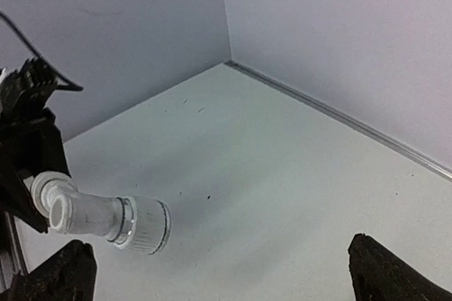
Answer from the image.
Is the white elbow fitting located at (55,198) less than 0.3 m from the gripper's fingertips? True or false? True.
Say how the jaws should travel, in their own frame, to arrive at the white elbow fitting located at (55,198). Left by 0.116 m; down by 0.054 m; forward by 0.078 m.
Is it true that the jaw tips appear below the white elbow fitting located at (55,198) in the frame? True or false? True.
